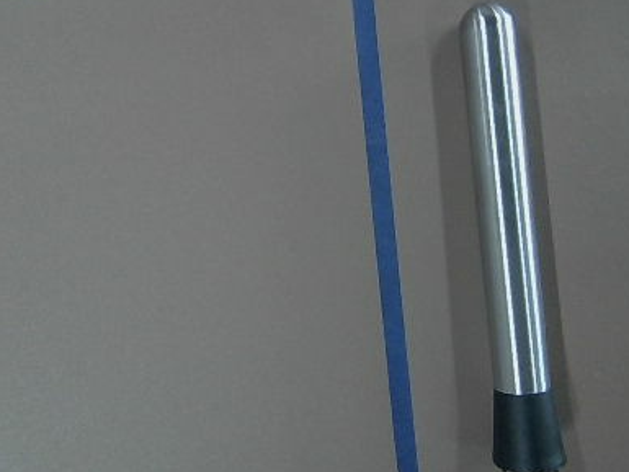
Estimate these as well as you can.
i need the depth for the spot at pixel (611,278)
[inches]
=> 14.3 inches
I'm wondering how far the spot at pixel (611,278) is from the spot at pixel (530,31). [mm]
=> 121 millimetres
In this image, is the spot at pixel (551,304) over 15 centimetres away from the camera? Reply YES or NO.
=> YES
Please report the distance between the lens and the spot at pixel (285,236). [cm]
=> 35.4 centimetres
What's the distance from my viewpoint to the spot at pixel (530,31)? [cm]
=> 34.9 centimetres
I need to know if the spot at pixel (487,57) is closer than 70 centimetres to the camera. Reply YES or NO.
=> YES
